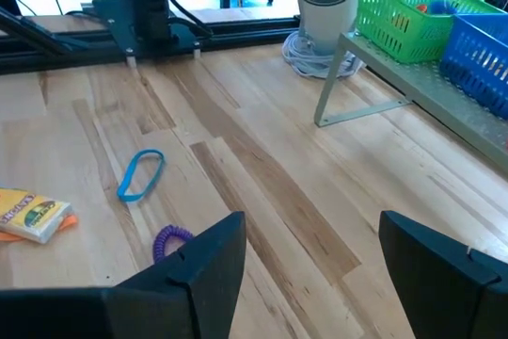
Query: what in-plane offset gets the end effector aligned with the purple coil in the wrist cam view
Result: Left 123 mm, then down 101 mm.
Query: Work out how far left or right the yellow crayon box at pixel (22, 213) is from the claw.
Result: Left 245 mm.
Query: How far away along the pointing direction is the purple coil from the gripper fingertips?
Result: Approximately 152 mm.
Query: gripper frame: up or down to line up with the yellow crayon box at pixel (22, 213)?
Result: Down.
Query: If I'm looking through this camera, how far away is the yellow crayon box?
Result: Approximately 261 mm.
